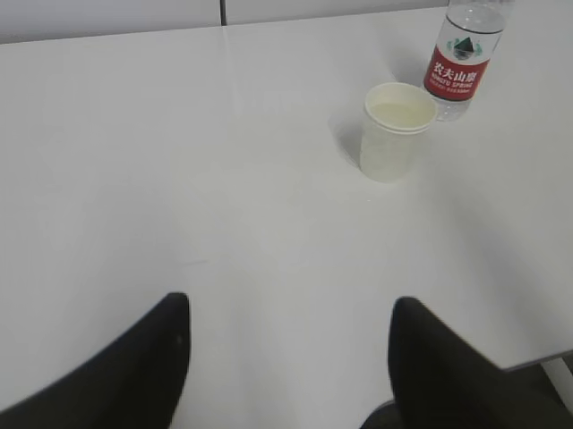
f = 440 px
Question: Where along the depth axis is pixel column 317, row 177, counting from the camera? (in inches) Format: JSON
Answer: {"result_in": 18.8}

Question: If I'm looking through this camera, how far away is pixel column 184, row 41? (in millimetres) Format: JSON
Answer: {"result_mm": 641}

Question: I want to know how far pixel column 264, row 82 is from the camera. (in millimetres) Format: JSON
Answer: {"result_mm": 584}

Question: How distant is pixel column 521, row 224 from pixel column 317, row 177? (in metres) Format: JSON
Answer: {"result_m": 0.210}

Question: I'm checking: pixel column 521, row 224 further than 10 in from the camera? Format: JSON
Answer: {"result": true}

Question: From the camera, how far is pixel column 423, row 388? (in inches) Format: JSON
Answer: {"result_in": 3.7}

